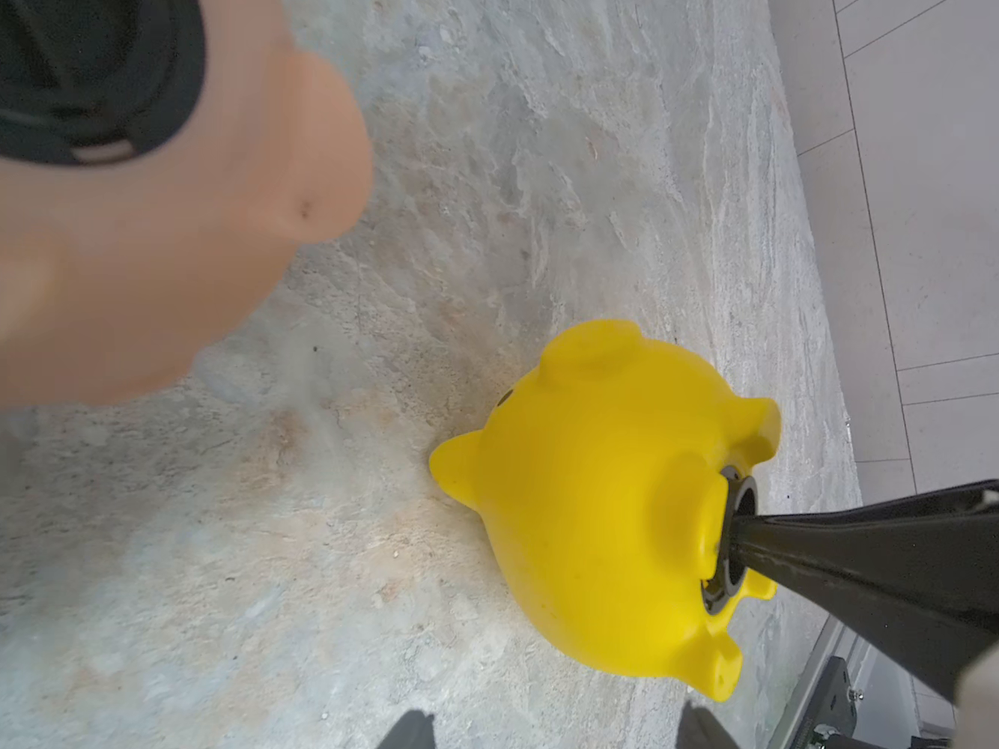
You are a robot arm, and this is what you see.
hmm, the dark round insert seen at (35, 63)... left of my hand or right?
To line up with the dark round insert seen at (35, 63), the gripper must shift left.
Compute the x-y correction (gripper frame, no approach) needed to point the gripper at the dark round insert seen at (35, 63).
Aligning the claw with the dark round insert seen at (35, 63) in gripper coordinates takes 2.6 inches left and 3.9 inches up.
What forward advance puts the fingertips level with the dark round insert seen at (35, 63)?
The forward offset of the dark round insert seen at (35, 63) from the gripper's fingertips along the tool axis is 0.6 inches.
